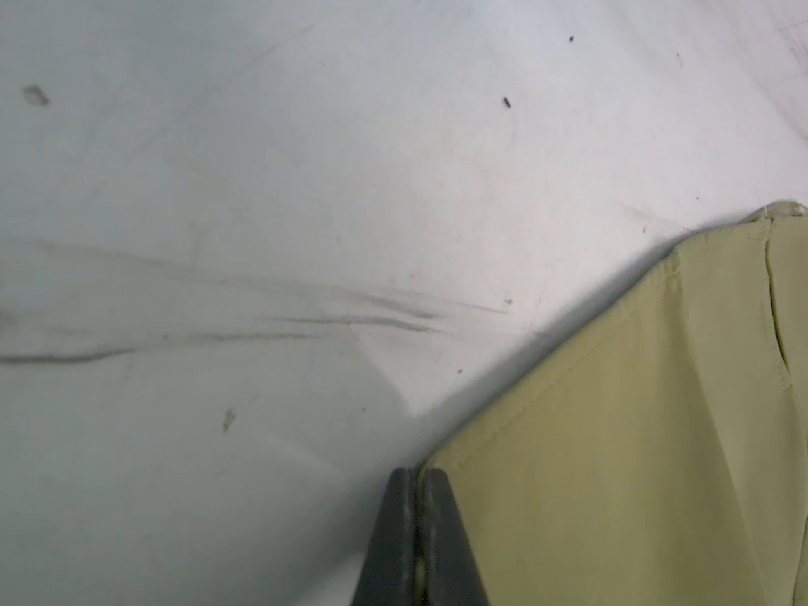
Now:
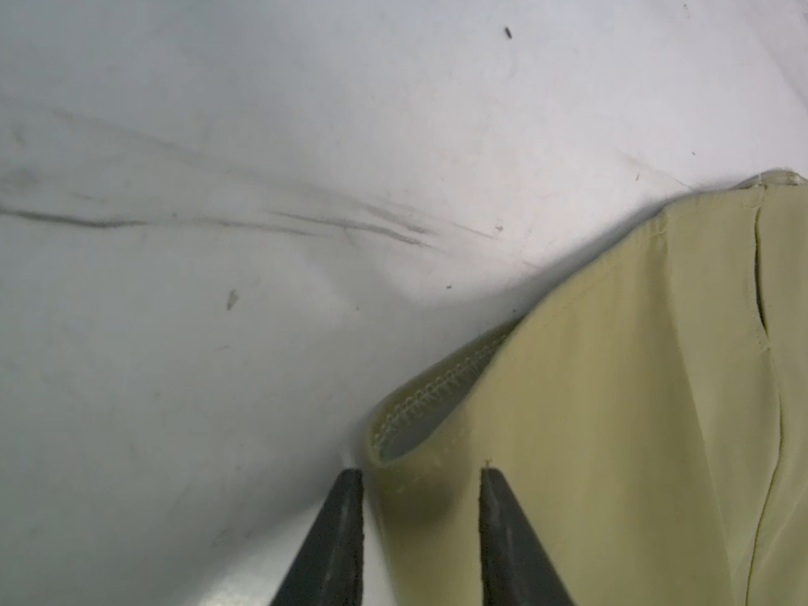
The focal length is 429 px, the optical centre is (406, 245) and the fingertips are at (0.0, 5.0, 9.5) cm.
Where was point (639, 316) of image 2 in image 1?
[661, 361]
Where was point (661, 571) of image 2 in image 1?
out of view
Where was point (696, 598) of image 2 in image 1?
out of view
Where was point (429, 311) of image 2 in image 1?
[440, 400]
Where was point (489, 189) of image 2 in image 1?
[496, 263]
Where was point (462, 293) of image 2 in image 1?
[473, 375]
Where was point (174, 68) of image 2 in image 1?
[162, 181]
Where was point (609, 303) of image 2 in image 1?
[630, 350]
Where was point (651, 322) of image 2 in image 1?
[673, 366]
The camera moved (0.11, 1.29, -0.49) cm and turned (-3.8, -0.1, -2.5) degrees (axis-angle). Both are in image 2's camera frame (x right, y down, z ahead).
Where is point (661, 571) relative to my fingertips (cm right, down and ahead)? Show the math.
Match in image 1: out of view, so can't triangulate
Estimated depth ≈ 17.3 cm
Right of the camera ≈ 10.3 cm
Down from the camera ≈ 12.4 cm
From the fingertips = (right, down, depth) - fingertips = (10.3, 12.4, 17.3) - (0.0, 5.0, 9.5) = (10.3, 7.4, 7.8) cm
Would the fingertips close on that exact spot? no
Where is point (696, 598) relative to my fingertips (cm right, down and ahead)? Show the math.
Match in image 1: out of view, so can't triangulate
Estimated depth ≈ 18.5 cm
Right of the camera ≈ 12.5 cm
Down from the camera ≈ 14.4 cm
From the fingertips = (right, down, depth) - fingertips = (12.5, 14.4, 18.5) - (0.0, 5.0, 9.5) = (12.5, 9.4, 9.0) cm
Would the fingertips close on that exact spot? no
